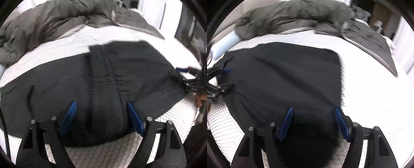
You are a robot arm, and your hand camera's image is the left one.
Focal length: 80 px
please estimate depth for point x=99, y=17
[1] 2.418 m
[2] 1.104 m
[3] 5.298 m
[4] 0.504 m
4
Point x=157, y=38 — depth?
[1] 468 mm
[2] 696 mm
1
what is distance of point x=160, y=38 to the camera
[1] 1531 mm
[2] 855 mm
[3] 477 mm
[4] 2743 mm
3
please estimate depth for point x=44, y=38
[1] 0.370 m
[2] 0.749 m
1
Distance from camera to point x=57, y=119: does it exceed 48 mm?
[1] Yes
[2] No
1
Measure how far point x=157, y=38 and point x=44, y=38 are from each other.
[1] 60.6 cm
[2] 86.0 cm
2
